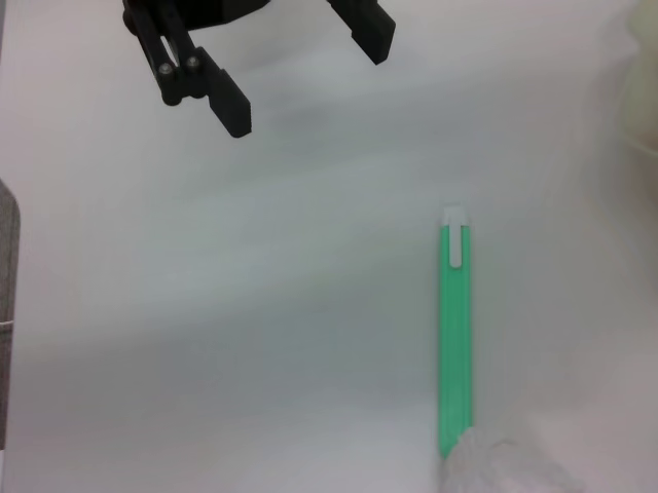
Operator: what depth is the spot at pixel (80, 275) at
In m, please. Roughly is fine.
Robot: 0.36 m.
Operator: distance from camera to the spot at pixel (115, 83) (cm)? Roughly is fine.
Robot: Depth: 43 cm.
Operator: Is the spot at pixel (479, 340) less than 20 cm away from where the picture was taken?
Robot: No
